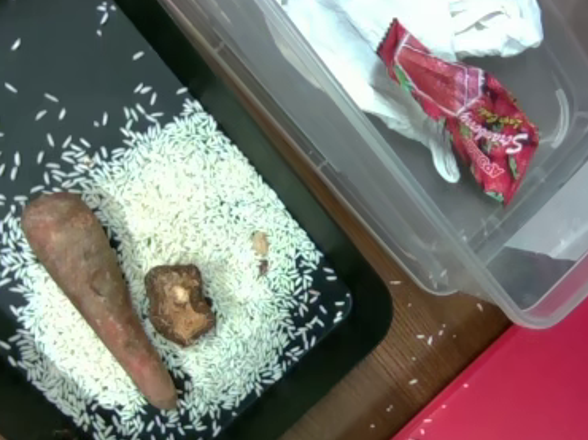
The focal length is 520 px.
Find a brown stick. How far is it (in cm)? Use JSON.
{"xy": [65, 234], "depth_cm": 24.1}
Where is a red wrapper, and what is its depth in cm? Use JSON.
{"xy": [464, 99], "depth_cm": 29.8}
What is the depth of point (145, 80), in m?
0.27
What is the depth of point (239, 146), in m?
0.29
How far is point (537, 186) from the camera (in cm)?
34.1
